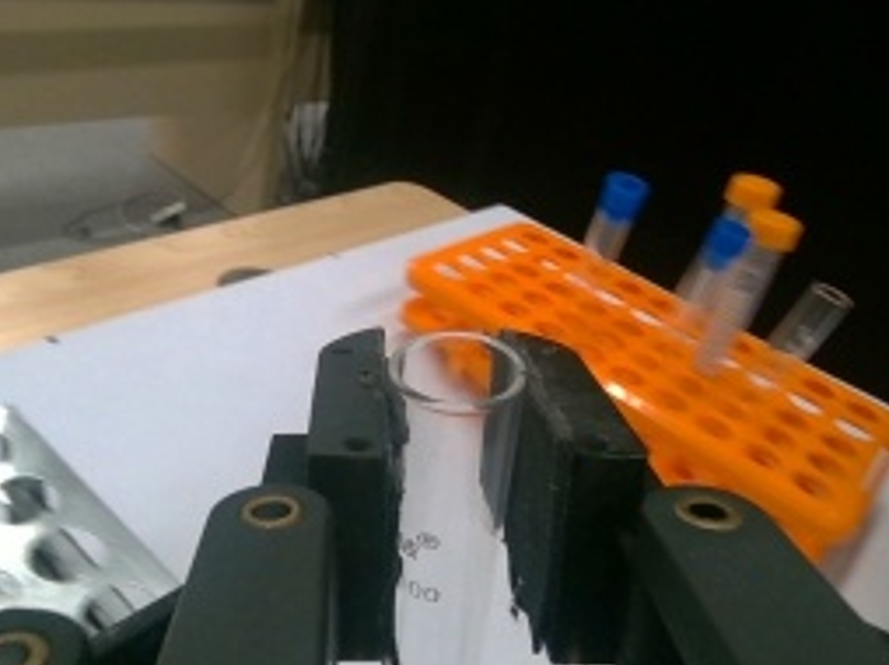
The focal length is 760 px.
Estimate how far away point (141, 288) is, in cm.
47.2
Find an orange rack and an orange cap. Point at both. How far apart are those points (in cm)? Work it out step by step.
Orange rack: pixel (764, 428), depth: about 34.8 cm
Orange cap: pixel (775, 225), depth: about 33.0 cm
Offset in the image plane: about 9.0 cm
Depth offset = 34.8 - 33.0 = 1.8 cm
Distance = sqrt(offset in the image plane^2 + depth offset^2) = sqrt(9.0^2 + 1.8^2) = 9.2 cm
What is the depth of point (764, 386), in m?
0.378
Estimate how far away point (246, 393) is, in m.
0.376
